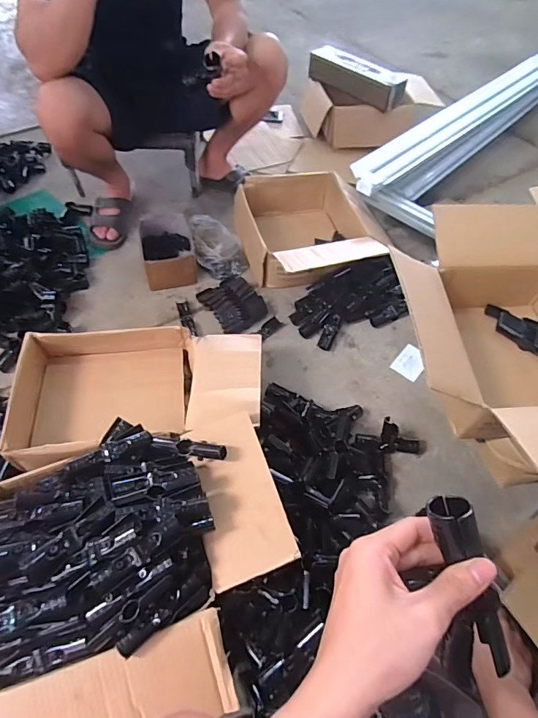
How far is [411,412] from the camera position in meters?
0.952

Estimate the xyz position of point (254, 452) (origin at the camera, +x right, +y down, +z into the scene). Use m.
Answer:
(-0.025, 0.157, 0.712)

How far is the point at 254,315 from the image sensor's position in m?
1.081

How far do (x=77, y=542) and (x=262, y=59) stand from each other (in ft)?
3.672

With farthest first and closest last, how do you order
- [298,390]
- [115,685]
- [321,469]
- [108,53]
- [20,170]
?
[20,170]
[108,53]
[298,390]
[321,469]
[115,685]

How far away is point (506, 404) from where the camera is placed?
852mm

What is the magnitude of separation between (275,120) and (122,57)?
0.710 m

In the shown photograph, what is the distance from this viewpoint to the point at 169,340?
3.070ft

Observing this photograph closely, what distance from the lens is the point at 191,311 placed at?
1098 mm

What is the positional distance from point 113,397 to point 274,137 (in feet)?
3.913

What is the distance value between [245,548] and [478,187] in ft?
4.593

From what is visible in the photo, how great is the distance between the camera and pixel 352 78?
150.3 cm

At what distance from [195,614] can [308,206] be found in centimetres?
113.4

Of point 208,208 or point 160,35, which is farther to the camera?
point 208,208

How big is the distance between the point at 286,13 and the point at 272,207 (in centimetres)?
178.1

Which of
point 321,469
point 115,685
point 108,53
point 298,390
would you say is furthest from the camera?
point 108,53

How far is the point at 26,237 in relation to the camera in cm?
112.5

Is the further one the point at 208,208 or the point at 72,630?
the point at 208,208

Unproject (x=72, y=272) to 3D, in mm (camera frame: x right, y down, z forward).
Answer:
(-528, -232, 1131)

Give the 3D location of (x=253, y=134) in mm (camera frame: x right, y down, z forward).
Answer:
(-57, -817, 1538)

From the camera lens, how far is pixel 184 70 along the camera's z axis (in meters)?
1.232

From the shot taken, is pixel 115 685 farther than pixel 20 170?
No

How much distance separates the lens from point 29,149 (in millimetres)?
1451
